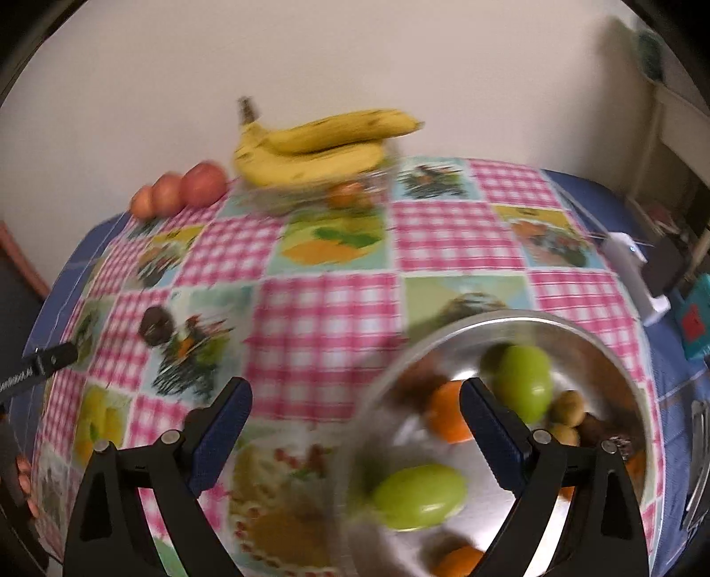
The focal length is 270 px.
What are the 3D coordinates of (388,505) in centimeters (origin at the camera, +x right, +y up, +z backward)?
(1.8, -10.3, -11.2)

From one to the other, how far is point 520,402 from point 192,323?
0.277 metres

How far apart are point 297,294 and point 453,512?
19.9 centimetres

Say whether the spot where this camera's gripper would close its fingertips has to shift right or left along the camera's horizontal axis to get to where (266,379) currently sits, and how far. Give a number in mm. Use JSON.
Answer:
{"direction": "left", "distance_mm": 67}

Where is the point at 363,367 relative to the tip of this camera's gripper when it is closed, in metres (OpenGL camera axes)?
(0.006, -0.008, -0.060)

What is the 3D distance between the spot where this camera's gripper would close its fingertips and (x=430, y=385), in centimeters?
6.4

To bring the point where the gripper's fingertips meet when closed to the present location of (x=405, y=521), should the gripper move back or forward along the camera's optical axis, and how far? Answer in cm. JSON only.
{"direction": "back", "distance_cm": 2.4}

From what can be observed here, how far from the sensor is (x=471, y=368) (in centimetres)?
17.2

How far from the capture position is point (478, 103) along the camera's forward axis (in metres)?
0.282

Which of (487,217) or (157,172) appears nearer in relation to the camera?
(487,217)

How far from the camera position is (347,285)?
22.6 centimetres

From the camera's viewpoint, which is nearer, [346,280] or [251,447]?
[251,447]

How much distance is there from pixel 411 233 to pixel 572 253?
18.0 centimetres

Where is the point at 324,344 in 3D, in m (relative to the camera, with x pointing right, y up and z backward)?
(-0.022, -0.029, -0.202)

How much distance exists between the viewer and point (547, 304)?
19.0cm

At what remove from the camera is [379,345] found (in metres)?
0.196

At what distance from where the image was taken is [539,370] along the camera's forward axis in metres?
0.138

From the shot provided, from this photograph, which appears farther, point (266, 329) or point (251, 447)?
point (266, 329)

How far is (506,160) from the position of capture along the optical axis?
0.345 metres

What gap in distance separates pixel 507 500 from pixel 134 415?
315 millimetres

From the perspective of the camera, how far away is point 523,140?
31.0 centimetres

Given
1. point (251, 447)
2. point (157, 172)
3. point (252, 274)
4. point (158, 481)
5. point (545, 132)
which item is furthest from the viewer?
point (157, 172)

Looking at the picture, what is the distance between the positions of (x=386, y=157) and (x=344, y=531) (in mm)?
319

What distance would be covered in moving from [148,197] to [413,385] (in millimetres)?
505

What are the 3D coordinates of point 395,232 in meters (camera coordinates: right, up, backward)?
(0.041, 0.071, -0.260)

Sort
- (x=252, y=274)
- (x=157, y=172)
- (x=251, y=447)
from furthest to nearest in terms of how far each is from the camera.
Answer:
(x=157, y=172) → (x=252, y=274) → (x=251, y=447)

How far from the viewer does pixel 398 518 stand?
0.106 meters
